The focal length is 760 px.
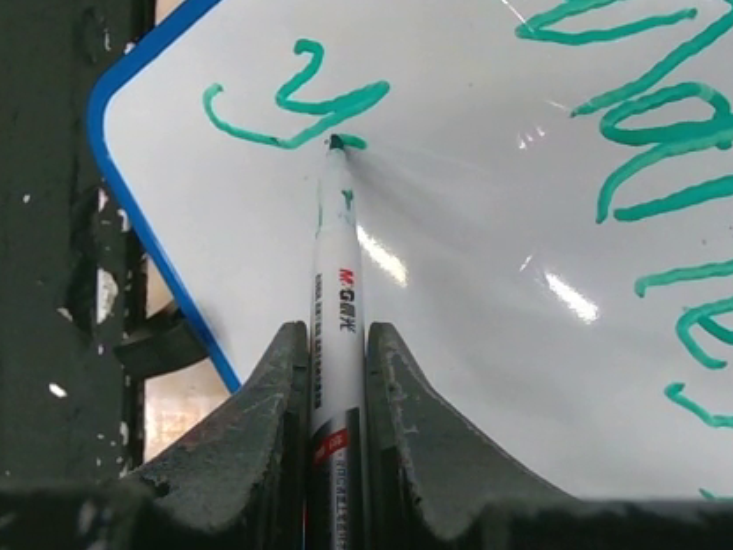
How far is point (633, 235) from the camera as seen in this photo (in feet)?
0.51

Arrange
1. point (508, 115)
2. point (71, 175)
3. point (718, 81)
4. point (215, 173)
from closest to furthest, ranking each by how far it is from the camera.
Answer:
point (718, 81)
point (508, 115)
point (215, 173)
point (71, 175)

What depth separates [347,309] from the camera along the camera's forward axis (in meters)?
0.14

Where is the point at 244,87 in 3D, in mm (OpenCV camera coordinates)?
(-31, -47, 189)

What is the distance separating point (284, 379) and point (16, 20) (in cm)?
18.8

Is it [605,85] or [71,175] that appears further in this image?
[71,175]

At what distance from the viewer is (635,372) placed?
6.58 inches

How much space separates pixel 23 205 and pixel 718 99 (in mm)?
206

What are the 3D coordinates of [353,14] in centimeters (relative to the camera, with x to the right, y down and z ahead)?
(-0.3, -5.8, 16.7)

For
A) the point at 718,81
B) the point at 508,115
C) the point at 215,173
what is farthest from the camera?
the point at 215,173

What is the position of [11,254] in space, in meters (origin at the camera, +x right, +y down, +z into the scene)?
(-0.116, -0.007, 0.247)

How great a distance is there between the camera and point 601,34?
0.471 ft

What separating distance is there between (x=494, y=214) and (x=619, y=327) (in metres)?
0.04

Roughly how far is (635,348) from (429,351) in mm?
50

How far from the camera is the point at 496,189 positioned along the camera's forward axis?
166mm

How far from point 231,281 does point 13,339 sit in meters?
0.09

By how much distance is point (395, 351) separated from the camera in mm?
121

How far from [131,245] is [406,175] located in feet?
0.38

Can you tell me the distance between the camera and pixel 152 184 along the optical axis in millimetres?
218

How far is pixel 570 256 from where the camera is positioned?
164 mm

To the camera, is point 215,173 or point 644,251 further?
point 215,173

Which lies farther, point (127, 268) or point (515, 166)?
point (127, 268)

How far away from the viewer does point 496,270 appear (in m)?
0.17
